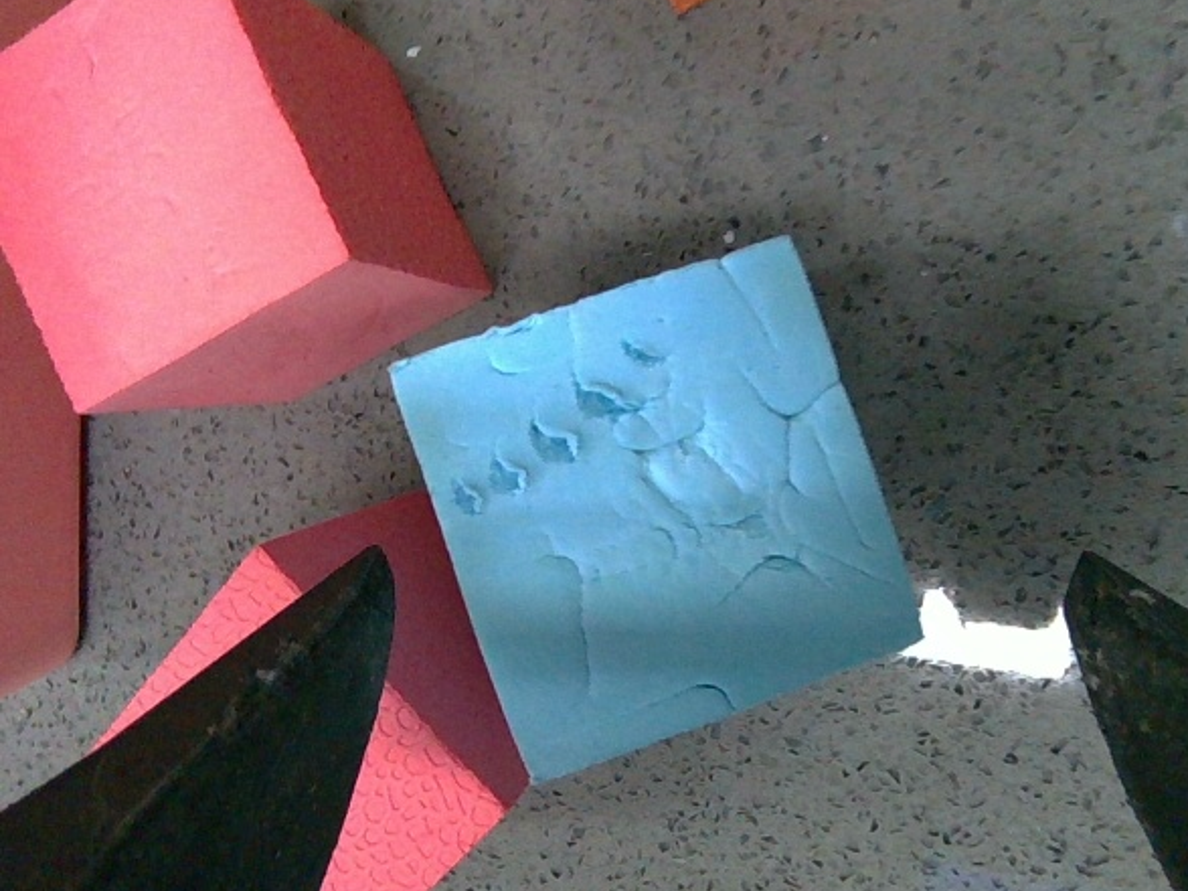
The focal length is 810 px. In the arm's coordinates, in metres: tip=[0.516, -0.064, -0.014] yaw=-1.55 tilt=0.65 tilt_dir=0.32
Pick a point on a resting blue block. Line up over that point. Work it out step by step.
Resting blue block: pixel (644, 462)
Where the gripper would land: (720, 600)
Gap right in the picture ≈ -0.010 m
Gap up in the picture ≈ 0.018 m
Picture right, in the arm's axes = (cos(yaw), sin(yaw)) = (cos(-1.55), sin(-1.55)) = (0.021, -1.000)
Picture up, in the arm's axes = (-sin(yaw), cos(yaw)) = (1.000, 0.021)
Move = gap right * picture right + gap up * picture up = -0.010 * (0.021, -1.000) + 0.018 * (1.000, 0.021) = (0.018, 0.010) m
Goal = tip + move = (0.516, -0.064) + (0.018, 0.010) = (0.534, -0.054) m
Length of the move = sqrt(0.018^2 + 0.010^2) = 0.021 m
Lined up before the move (within 0.02 m)? 0.021 >= 0.02, so no
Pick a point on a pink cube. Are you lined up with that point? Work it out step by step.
Pink cube: pixel (231, 223)
Where the gripper would land: (720, 600)
Gap right in the picture ≈ -0.075 m
Gap up in the picture ≈ 0.054 m
Picture right, in the arm's axes = (cos(yaw), sin(yaw)) = (cos(-1.55), sin(-1.55)) = (0.021, -1.000)
Picture up, in the arm's axes = (-sin(yaw), cos(yaw)) = (1.000, 0.021)
Move = gap right * picture right + gap up * picture up = -0.075 * (0.021, -1.000) + 0.054 * (1.000, 0.021) = (0.052, 0.076) m
Goal = tip + move = (0.516, -0.064) + (0.052, 0.076) = (0.568, 0.012) m
Length of the move = sqrt(0.052^2 + 0.076^2) = 0.092 m
Lined up (within 0.02 m)? 0.092 >= 0.02, so no
